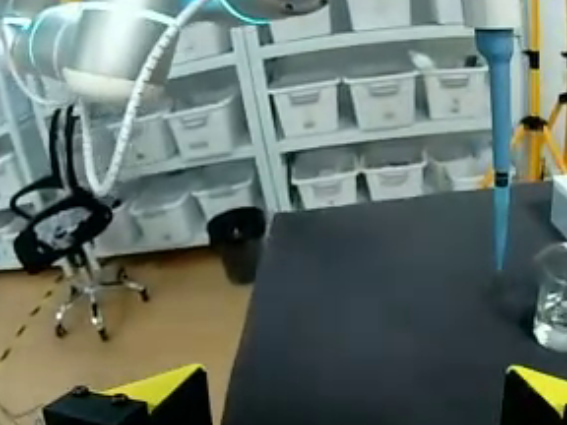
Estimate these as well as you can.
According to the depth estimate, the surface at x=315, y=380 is 35 centimeters from the camera.
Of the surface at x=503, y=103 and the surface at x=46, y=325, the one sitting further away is the surface at x=46, y=325.
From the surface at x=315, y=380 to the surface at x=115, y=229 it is 199 centimeters.
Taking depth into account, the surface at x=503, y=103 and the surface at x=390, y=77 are 148 centimeters apart.
